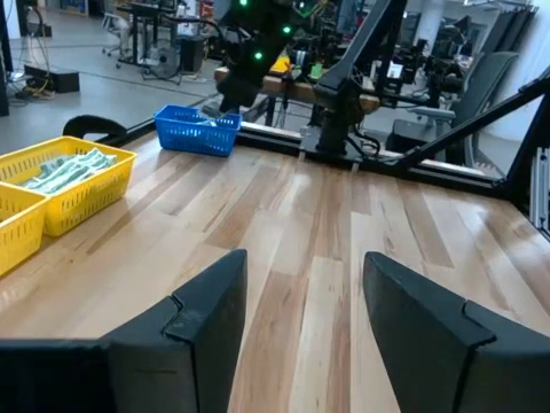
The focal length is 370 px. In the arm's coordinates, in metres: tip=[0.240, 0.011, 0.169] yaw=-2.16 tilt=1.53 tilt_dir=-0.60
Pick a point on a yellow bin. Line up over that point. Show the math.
Yellow bin: at (75, 202)
Where the gripper would land: below the picture
Offset right in the picture ≈ -0.210 m
Offset up in the picture ≈ 0.280 m
Picture right, in the arm's axes = (cos(yaw), sin(yaw)) = (cos(-2.16), sin(-2.16)) = (-0.556, -0.831)
Picture up, in the arm's axes = (-sin(yaw), cos(yaw)) = (0.831, -0.556)
Move = offset right × picture right + offset up × picture up = -0.210 × (-0.556, -0.831) + 0.280 × (0.831, -0.556) = (0.349, 0.019) m
New position = tip + move = (0.240, 0.011) + (0.349, 0.019) = (0.589, 0.030) m
Distance to move = √(0.349² + 0.019²) = 0.350 m
Lined up before the move (within 0.02 m)? 0.350 ≥ 0.02, so no
